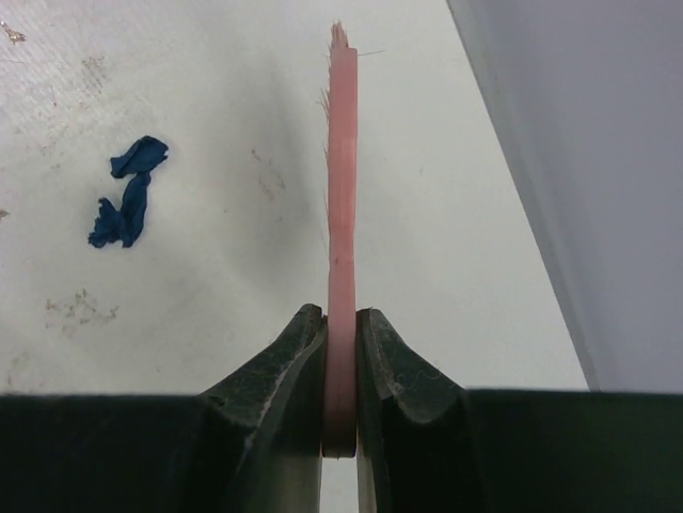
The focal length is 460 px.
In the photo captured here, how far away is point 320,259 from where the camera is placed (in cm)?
35.6

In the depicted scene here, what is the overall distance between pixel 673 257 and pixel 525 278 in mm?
132

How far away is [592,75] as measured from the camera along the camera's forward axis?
34.8cm

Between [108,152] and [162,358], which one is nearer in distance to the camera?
[108,152]

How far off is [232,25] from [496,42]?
0.750 ft

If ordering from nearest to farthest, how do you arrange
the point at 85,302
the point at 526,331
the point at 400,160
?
1. the point at 85,302
2. the point at 400,160
3. the point at 526,331

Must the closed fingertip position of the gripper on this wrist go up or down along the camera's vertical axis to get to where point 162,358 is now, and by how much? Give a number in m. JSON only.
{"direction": "down", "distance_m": 0.050}

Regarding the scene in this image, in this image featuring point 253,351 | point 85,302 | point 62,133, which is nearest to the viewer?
point 62,133

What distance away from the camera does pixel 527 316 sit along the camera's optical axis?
0.498 meters

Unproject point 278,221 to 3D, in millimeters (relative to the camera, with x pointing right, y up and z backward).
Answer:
(-45, 25, -332)

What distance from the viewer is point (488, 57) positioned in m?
0.403

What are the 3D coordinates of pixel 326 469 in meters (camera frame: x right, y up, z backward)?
(-0.013, -0.182, -0.395)

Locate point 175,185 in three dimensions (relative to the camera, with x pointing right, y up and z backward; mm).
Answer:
(-104, 45, -292)

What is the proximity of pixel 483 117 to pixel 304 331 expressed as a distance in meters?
0.362

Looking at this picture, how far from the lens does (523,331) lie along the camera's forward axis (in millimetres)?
500

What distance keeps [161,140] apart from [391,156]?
0.570ft

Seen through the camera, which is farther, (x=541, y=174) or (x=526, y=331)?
(x=526, y=331)

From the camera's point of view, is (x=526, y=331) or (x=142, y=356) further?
(x=526, y=331)

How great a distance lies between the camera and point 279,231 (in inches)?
13.13

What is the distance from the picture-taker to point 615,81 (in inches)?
13.32

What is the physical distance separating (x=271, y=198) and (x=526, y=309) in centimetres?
31.6

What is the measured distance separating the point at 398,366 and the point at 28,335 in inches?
10.26

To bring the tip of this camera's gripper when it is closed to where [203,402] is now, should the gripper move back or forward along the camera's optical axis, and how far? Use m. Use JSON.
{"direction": "back", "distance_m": 0.114}

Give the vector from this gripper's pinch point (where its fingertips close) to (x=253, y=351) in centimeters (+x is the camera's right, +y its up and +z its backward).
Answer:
(-6.4, -5.1, -19.1)

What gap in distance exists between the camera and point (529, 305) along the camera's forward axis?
0.497m

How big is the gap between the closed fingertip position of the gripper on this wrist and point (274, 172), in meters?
0.196

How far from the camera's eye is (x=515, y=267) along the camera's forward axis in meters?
0.474
